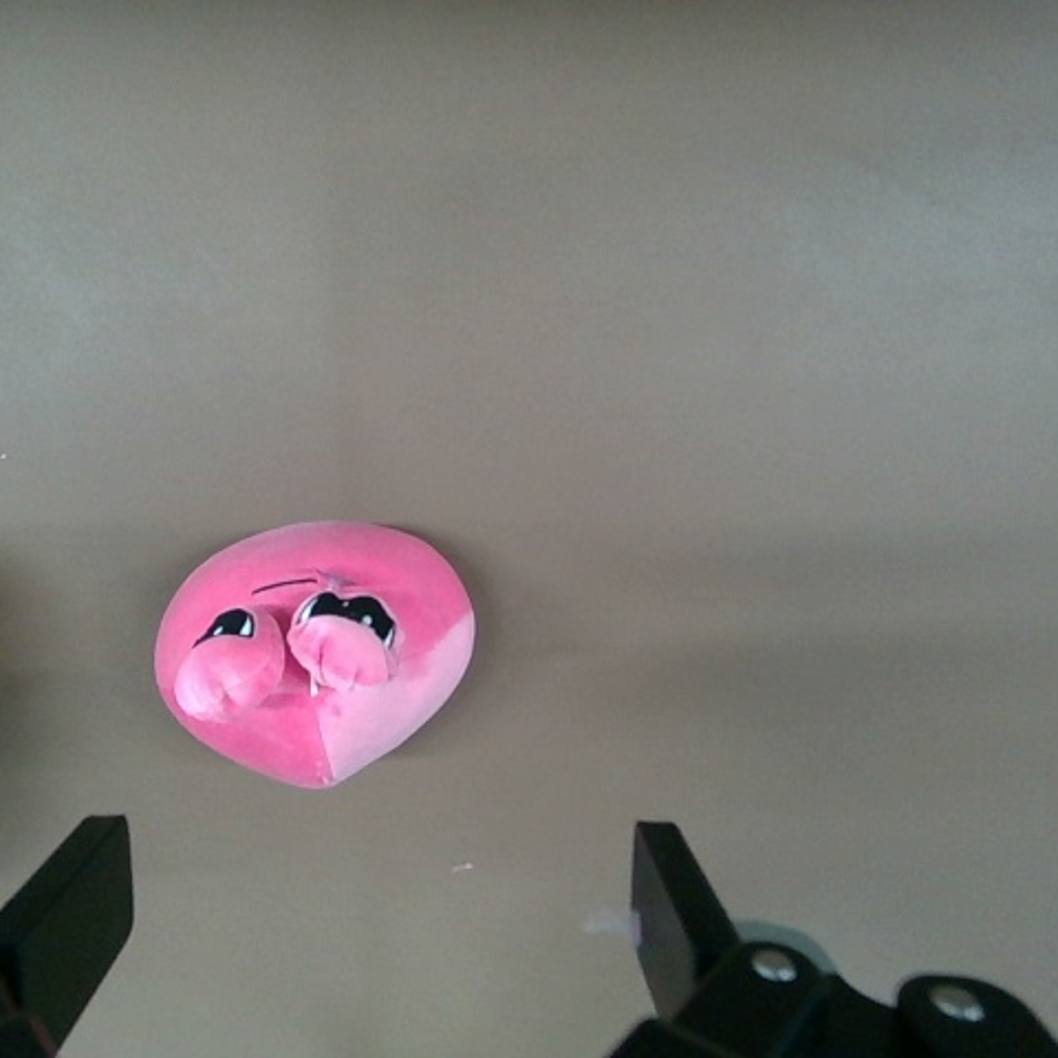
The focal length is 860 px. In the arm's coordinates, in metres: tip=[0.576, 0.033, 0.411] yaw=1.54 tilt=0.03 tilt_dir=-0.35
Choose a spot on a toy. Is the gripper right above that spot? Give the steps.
Toy: pixel (314, 644)
Spot straight below the gripper: (430, 547)
Offset right in the picture ≈ -0.051 m
Offset up in the picture ≈ -0.026 m
Picture right, in the arm's axes = (cos(yaw), sin(yaw)) = (cos(1.54), sin(1.54)) = (0.031, 1.000)
Picture up, in the arm's axes = (-sin(yaw), cos(yaw)) = (-1.000, 0.031)
Move = offset right × picture right + offset up × picture up = -0.051 × (0.031, 1.000) + (-0.026) × (-1.000, 0.031) = (0.024, -0.052) m
New position = tip + move = (0.576, 0.033) + (0.024, -0.052) = (0.600, -0.019) m
Distance to move = √(0.024² + (-0.052)²) = 0.057 m
Lined up (within 0.02 m)? 0.057 ≥ 0.02, so no
